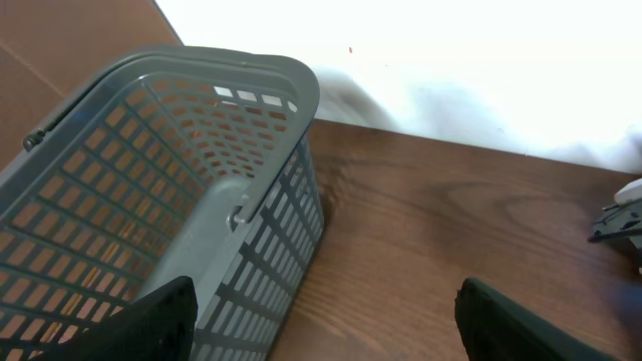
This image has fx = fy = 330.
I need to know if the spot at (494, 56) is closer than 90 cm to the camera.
yep
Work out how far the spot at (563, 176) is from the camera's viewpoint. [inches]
That's 19.1 in.
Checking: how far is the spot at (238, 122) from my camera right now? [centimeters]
Close to 42.7 cm.
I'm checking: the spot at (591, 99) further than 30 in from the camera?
nope
